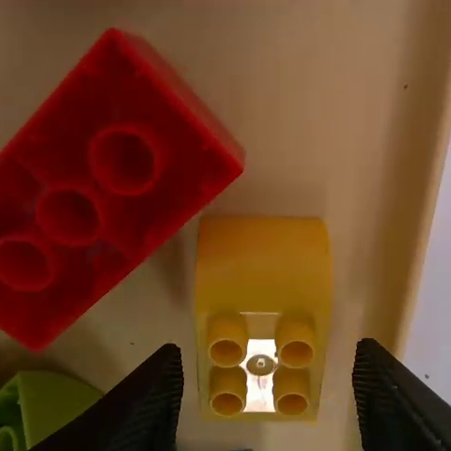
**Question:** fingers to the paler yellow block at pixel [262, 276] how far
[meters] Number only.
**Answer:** 0.027

